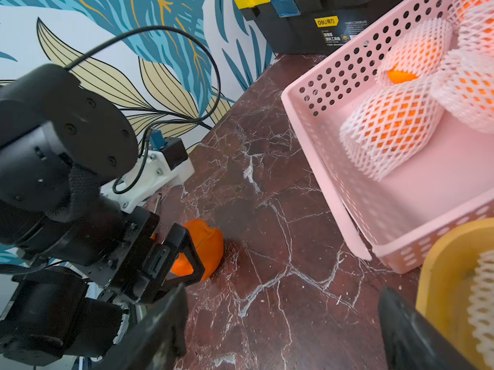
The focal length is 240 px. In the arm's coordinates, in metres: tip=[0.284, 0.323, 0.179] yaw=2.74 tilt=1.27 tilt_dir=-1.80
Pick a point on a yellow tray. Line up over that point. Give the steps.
Yellow tray: at (444, 259)
Where the gripper would land: (377, 357)
Error right in the picture ≈ 0.070 m
Error up in the picture ≈ 0.040 m
Picture right, in the arm's axes = (cos(yaw), sin(yaw)) = (cos(2.74), sin(2.74)) = (-0.920, 0.391)
Picture up, in the arm's axes = (-sin(yaw), cos(yaw)) = (-0.391, -0.920)
Move = error right * picture right + error up * picture up = 0.070 * (-0.920, 0.391) + 0.040 * (-0.391, -0.920) = (-0.080, -0.009) m
Goal = tip + move = (0.284, 0.323) + (-0.080, -0.009) = (0.204, 0.314) m
Distance to move = sqrt((-0.080)^2 + (-0.009)^2) = 0.081 m
Lined up to begin with (within 0.02 m)? 0.081 >= 0.02, so no
